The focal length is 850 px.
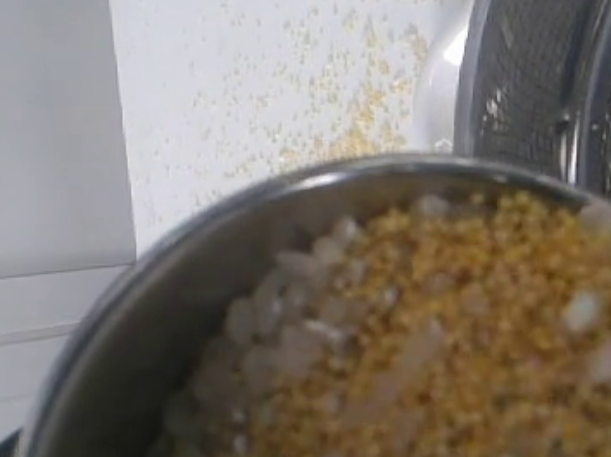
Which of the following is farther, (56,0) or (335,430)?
(56,0)

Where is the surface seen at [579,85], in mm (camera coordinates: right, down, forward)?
(74, -39, 225)

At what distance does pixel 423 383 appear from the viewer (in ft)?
0.270

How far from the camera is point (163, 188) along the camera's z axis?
498 millimetres

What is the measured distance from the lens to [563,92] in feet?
0.743

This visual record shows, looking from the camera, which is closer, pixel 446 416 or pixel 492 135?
pixel 446 416

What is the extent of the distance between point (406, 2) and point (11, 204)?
0.717 metres

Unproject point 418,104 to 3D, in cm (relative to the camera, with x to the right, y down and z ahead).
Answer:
(3.9, -4.3, 29.1)

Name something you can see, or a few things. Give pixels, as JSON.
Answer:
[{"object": "small steel cup", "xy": [94, 349]}]

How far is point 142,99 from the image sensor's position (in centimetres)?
51.1

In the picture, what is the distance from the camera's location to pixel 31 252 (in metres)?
0.942

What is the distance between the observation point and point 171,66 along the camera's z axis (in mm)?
475

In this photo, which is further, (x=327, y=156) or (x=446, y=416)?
(x=327, y=156)

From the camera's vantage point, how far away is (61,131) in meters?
0.972

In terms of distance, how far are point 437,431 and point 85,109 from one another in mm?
958

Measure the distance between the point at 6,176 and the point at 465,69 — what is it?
0.805 m

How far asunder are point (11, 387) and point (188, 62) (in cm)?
57.6

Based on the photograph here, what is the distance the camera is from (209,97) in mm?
442
